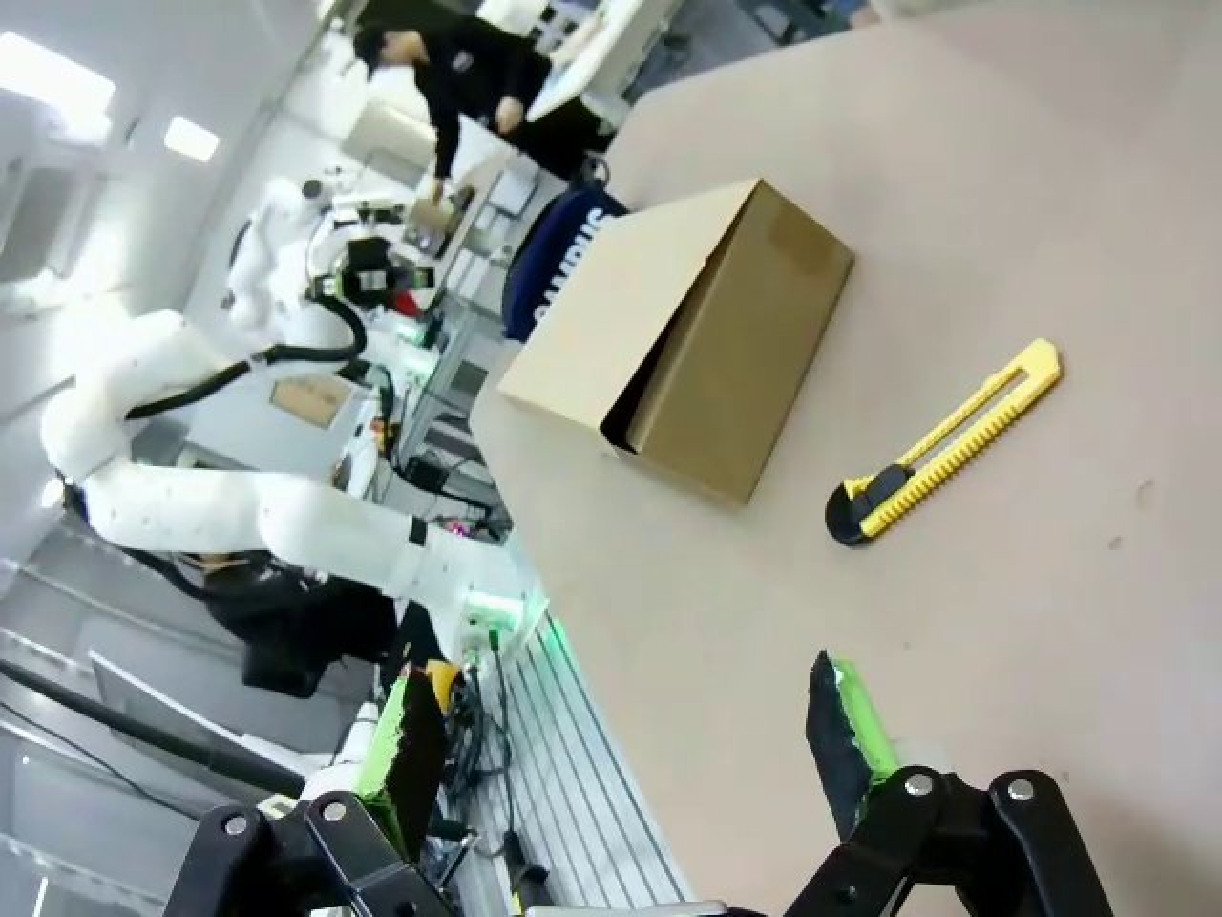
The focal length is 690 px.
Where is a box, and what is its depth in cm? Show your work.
Location: (673, 348)
Opposite edges: (619, 452), (752, 181)
Apparent span = √((752 - 619)² + (452 - 181)²) = 302 px
Actual span ≈ 18.5 cm
Distance from the camera = focal length · actual span / apparent span = 690 · 18.5 / 302 = 42.3 cm
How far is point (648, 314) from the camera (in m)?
0.417
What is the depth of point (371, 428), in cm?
269.3
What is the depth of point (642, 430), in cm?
40.4
